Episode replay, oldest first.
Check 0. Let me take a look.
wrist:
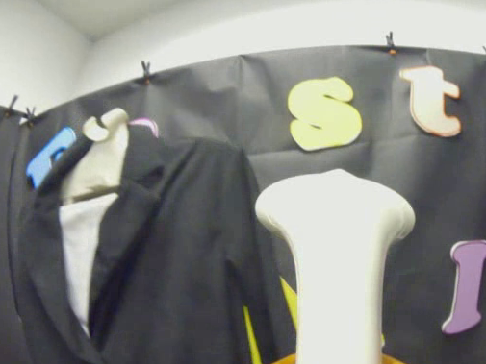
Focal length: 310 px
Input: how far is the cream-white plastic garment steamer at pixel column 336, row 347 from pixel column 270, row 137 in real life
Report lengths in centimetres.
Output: 76.1
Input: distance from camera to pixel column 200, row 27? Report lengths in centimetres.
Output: 128.0
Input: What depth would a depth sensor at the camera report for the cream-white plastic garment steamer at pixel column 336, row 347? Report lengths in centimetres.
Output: 9.5
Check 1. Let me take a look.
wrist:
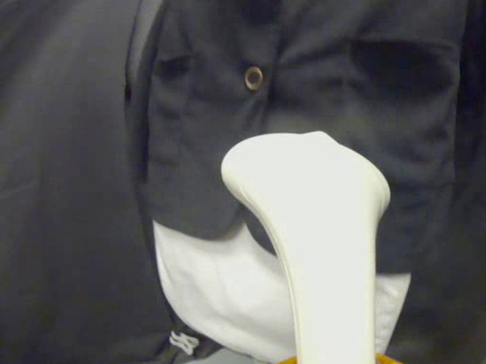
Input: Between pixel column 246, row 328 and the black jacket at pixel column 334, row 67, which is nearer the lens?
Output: black jacket at pixel column 334, row 67
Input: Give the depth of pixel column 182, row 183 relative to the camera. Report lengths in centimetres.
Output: 32.1
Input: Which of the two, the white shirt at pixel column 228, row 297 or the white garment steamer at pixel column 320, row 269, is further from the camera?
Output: white shirt
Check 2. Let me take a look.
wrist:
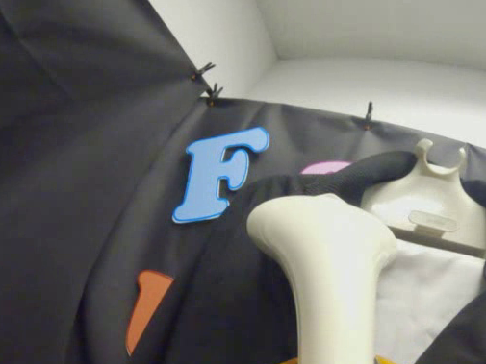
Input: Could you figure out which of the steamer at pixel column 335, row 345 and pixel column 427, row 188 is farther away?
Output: pixel column 427, row 188
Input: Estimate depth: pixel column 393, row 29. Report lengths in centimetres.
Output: 146.8
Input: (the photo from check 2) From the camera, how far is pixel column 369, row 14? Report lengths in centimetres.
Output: 146.1
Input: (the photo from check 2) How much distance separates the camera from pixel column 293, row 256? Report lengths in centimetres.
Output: 13.4
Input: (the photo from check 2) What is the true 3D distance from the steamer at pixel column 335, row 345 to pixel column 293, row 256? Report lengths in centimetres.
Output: 5.0
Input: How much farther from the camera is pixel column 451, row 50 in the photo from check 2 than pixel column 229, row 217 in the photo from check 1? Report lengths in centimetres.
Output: 106.1
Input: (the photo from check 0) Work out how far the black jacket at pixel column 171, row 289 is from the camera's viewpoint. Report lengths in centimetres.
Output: 29.9
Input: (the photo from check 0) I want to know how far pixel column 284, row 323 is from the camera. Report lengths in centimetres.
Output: 29.1
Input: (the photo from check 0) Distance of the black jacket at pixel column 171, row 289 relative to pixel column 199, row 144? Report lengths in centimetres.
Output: 19.9
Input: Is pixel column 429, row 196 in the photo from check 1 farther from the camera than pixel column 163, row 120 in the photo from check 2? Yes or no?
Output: No.
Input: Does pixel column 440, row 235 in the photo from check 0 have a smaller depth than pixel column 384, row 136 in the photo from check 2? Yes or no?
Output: Yes.
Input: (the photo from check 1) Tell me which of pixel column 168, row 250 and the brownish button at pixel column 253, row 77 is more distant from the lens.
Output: pixel column 168, row 250
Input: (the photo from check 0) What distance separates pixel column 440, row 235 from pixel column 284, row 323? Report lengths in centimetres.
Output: 58.7
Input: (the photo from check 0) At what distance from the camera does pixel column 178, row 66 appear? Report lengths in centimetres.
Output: 103.3
